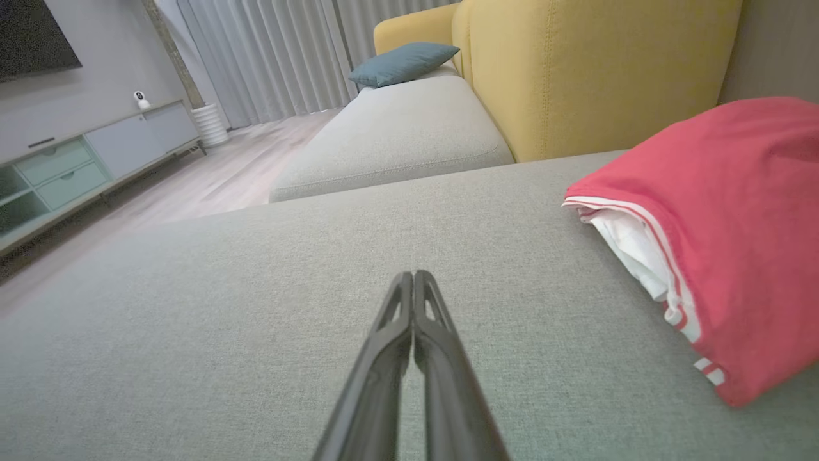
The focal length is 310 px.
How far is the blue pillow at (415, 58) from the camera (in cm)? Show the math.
True span ~ 54.2 cm
Opposite edges: (356, 82), (451, 45)
Apparent span = sqrt((451 - 356)**2 + (82 - 45)**2) = 102 px
Depth = focal length * true span / apparent span = 310 * 54.2 / 102 = 164.7 cm
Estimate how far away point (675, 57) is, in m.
0.453
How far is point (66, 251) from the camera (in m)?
1.609
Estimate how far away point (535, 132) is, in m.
0.575
